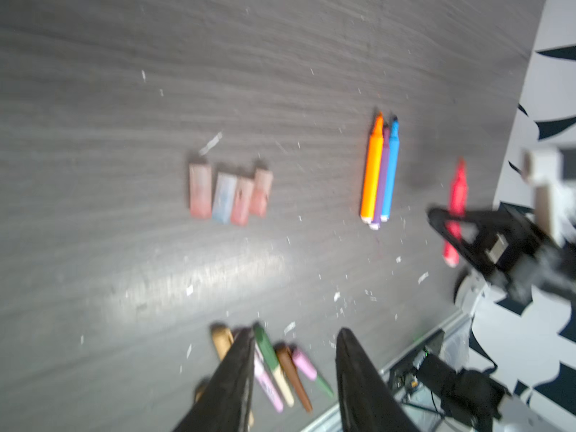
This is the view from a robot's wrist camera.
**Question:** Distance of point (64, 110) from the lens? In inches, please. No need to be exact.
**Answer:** The distance between the lens and point (64, 110) is 6 in.

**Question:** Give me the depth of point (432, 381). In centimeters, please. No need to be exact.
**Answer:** The z-distance from the camera to point (432, 381) is 48 cm.

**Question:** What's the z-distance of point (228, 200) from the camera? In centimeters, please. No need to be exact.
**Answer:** Point (228, 200) sits 19 cm from the camera.

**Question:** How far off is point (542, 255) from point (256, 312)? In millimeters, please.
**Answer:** The direct distance between point (256, 312) and point (542, 255) works out to 287 mm.

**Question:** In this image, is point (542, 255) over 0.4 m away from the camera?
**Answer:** No.

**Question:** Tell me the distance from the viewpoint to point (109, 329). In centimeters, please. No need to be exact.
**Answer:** From where the picture was taken, point (109, 329) is about 19 cm away.

